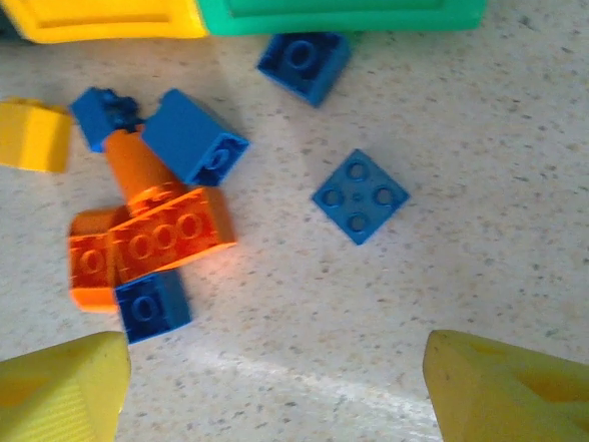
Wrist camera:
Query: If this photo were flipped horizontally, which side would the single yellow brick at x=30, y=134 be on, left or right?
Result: right
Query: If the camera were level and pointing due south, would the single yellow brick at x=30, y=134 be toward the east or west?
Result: east
